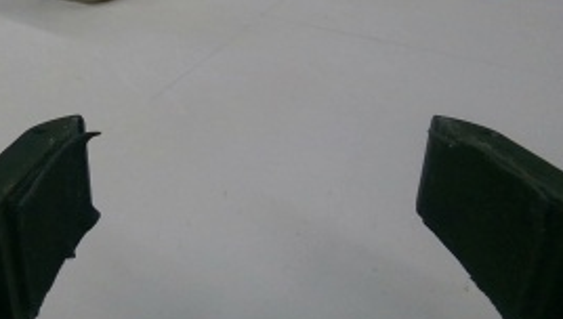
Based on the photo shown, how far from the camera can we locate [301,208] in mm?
198

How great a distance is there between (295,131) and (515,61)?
0.157 meters

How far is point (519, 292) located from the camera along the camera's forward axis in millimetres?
83

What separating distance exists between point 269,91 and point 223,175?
75mm

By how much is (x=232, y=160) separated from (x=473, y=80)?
6.15 inches

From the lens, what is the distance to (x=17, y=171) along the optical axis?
6.9 centimetres

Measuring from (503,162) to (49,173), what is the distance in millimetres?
78

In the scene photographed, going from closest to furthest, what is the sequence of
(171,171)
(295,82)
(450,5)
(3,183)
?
(3,183), (171,171), (295,82), (450,5)

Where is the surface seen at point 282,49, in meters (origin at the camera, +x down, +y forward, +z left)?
(-0.074, 0.305, 0.000)

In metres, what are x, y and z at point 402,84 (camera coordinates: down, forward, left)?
(-0.044, 0.276, -0.069)

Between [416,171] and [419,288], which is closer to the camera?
[419,288]

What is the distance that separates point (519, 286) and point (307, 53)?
0.778ft

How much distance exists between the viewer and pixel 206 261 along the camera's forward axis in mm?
175

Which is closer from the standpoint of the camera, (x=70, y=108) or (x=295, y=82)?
(x=70, y=108)

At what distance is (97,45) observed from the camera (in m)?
0.302

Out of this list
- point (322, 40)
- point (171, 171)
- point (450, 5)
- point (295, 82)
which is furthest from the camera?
point (450, 5)

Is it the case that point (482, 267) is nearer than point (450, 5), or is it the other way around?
point (482, 267)

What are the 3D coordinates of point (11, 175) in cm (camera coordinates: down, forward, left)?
(0.3, 6.8, 4.3)

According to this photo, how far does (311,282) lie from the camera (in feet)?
0.565

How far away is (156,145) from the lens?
0.732 feet

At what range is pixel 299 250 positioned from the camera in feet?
0.598

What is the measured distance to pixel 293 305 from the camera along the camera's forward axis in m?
0.164

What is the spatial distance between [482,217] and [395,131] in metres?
0.156
